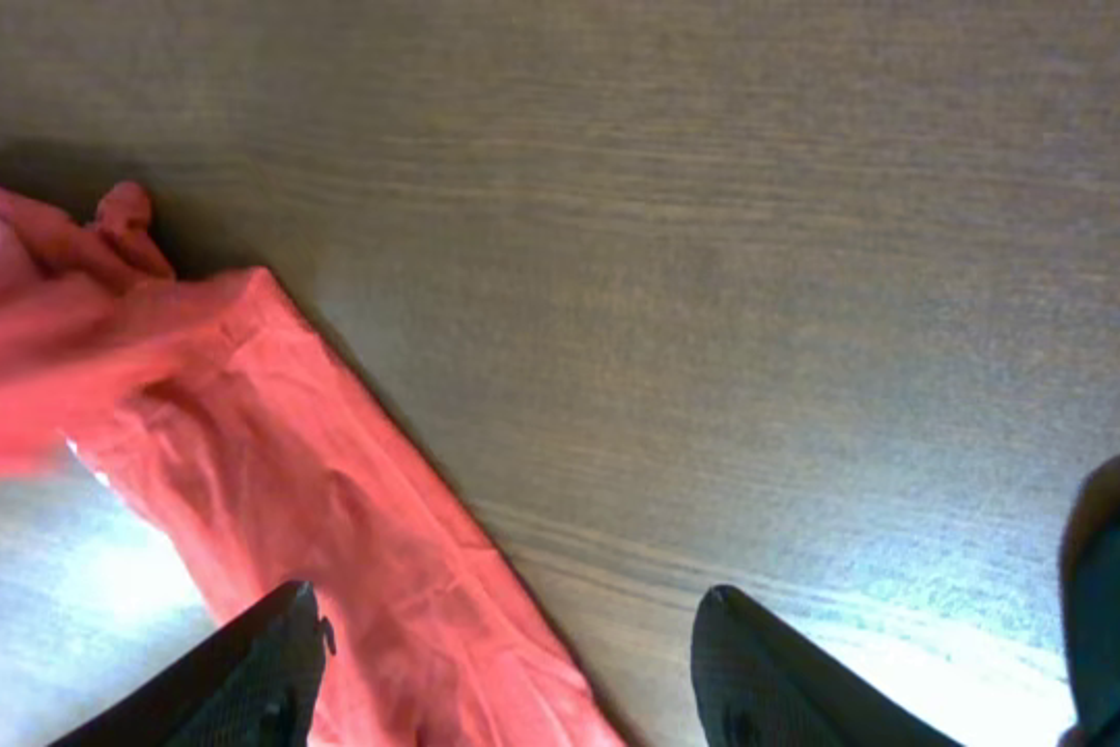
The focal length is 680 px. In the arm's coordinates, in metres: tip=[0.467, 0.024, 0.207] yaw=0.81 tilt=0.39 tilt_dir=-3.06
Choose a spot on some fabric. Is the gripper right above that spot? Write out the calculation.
Fabric: at (40, 343)
Spot straight below the gripper: (651, 370)
Gap right in the picture ≈ -0.270 m
Gap up in the picture ≈ 0.011 m
Picture right, in the arm's axes = (cos(yaw), sin(yaw)) = (cos(0.81), sin(0.81)) = (0.689, 0.724)
Picture up, in the arm's axes = (-sin(yaw), cos(yaw)) = (-0.724, 0.689)
Move = gap right * picture right + gap up * picture up = -0.270 * (0.689, 0.724) + 0.011 * (-0.724, 0.689) = (-0.194, -0.188) m
New position = tip + move = (0.467, 0.024) + (-0.194, -0.188) = (0.273, -0.164) m
Distance to move = sqrt((-0.194)^2 + (-0.188)^2) = 0.270 m
Lined up (within 0.02 m)? 0.270 >= 0.02, so no
